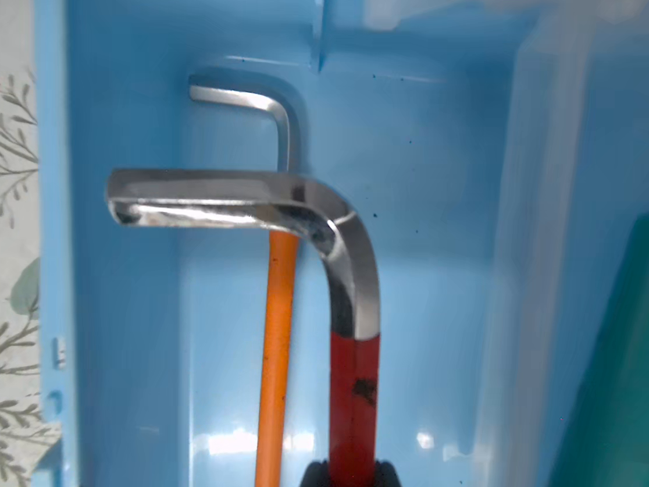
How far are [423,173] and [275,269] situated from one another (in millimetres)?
70

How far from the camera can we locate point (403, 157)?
159 mm

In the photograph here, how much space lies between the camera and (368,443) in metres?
0.075

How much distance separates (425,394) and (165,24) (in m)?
0.160

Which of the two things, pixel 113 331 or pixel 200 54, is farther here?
pixel 200 54

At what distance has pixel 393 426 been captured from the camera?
16.9cm

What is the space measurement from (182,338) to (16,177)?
0.269 feet

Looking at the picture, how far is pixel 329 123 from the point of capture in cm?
15.7

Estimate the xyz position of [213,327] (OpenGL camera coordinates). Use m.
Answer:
(-0.044, -0.032, -0.161)

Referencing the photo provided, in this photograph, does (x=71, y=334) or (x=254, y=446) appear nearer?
(x=71, y=334)

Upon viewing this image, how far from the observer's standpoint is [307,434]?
0.168 metres

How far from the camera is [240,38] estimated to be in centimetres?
13.9

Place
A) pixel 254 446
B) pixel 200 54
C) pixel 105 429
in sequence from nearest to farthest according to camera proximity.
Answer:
pixel 105 429, pixel 200 54, pixel 254 446

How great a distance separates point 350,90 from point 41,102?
0.101 m

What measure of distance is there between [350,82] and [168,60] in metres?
0.065

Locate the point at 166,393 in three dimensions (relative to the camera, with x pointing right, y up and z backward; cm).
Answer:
(-5.8, -5.2, -14.8)

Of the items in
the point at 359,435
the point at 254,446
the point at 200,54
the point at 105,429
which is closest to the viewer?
the point at 359,435

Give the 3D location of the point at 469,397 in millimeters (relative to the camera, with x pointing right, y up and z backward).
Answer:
(66, -66, -170)

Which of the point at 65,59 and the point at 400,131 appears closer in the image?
the point at 65,59

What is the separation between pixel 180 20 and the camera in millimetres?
121

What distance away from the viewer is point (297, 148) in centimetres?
15.7

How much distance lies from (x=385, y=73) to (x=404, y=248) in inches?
2.57

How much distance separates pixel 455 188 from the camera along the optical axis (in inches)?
6.36
